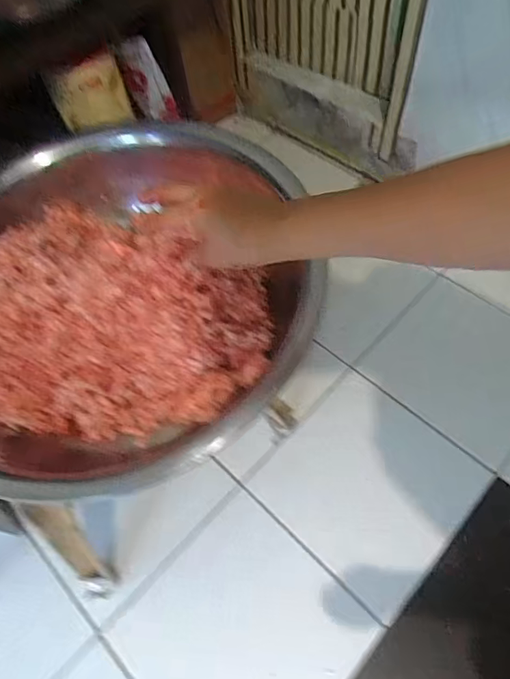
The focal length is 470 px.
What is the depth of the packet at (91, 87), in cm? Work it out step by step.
Endpoints: (86, 58), (111, 125)
Physical size ≈ 13.3 cm
Size in pixels = √((111 - 86)² + (125 - 58)²) = 72 px
Distance = focal length × physical size / size in pixels = 470 × 13.3 / 72 = 86.8 cm
